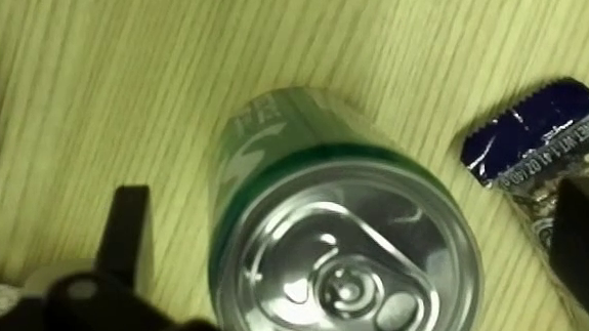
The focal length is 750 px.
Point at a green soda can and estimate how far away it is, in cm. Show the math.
Location: (344, 251)
Edges: (212, 228), (476, 247)
Apparent span = sqrt((476 - 212)^2 + (247 - 228)^2) = 265 px
Actual span: about 5.3 cm
Depth = focal length * actual span / apparent span = 750 * 5.3 / 265 = 15.0 cm
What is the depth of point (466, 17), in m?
0.243
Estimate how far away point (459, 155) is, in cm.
25.0
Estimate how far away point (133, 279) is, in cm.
12.1
